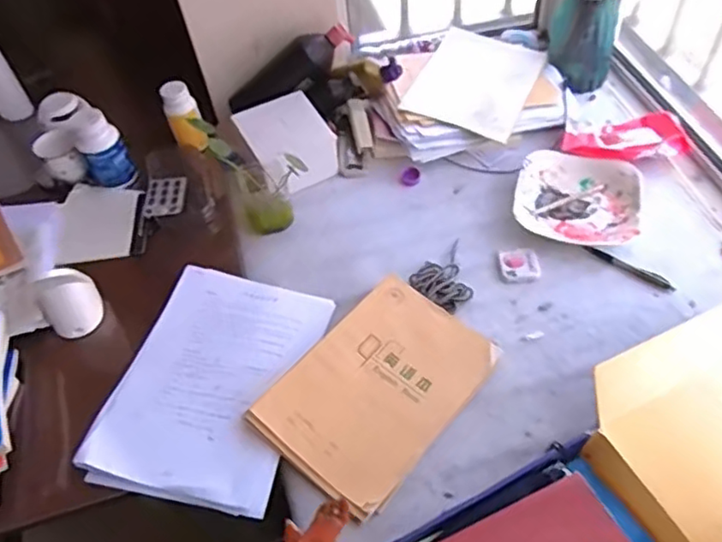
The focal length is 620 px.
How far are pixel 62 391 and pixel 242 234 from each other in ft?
1.03

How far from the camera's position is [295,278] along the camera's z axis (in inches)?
34.77

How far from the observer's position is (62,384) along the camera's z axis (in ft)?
2.64

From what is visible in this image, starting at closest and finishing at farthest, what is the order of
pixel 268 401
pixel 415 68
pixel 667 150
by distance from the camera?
pixel 268 401
pixel 667 150
pixel 415 68

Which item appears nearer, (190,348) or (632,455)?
(632,455)

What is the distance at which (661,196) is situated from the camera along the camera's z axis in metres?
0.87

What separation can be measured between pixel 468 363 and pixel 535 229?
245 mm

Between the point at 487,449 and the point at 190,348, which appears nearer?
the point at 487,449

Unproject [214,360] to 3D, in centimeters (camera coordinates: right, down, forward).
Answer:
(-17.6, 10.9, 75.2)

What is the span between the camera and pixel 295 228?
92.2 centimetres

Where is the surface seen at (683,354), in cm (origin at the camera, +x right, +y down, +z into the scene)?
(35.4, 9.1, 65.2)

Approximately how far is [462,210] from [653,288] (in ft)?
0.94

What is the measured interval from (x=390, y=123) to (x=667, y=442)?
0.61m

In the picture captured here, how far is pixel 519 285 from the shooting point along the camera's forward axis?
2.713 feet

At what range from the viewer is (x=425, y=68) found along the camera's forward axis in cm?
105.2

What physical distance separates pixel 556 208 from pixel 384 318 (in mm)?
312

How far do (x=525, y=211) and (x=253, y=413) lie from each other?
18.62 inches

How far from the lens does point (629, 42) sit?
1092 mm

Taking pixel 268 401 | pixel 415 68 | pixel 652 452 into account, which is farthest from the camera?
pixel 415 68

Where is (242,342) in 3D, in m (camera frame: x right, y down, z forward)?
(-0.145, 0.089, 0.766)

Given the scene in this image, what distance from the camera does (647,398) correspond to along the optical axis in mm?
634

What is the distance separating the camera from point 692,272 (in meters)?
0.81

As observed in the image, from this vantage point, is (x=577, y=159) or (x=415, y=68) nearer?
(x=577, y=159)
